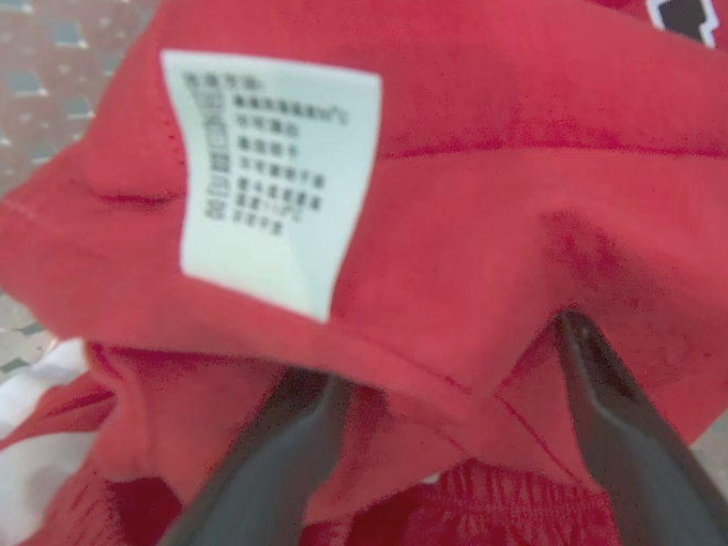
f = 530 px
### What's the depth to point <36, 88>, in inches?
~4.9 inches.

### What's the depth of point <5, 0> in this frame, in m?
~0.106 metres.

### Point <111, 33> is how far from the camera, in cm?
~12.8 centimetres.

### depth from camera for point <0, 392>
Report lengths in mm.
~170 millimetres.

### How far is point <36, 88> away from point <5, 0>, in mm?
~21 millimetres.

